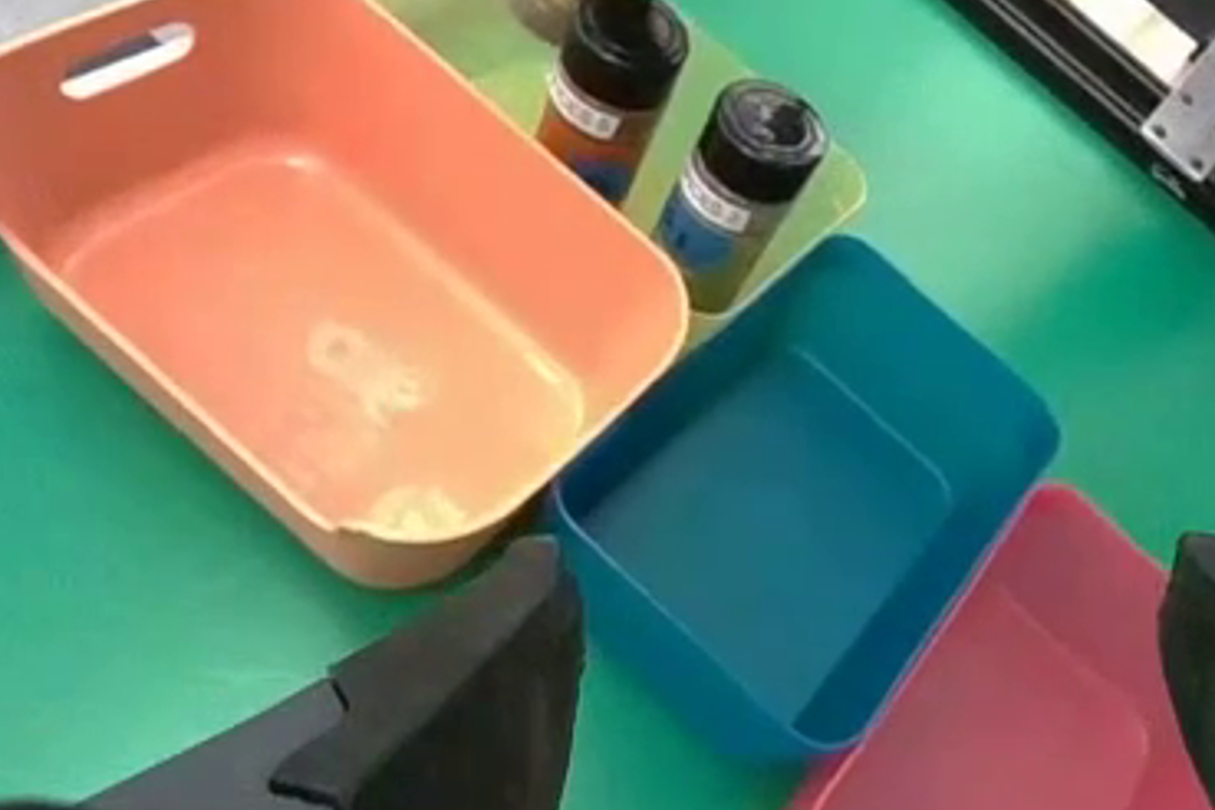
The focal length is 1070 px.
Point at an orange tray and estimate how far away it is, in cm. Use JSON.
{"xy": [347, 278], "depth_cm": 41.0}
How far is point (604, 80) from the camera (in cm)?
38.2
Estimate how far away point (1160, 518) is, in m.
0.525
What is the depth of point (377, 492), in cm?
37.2
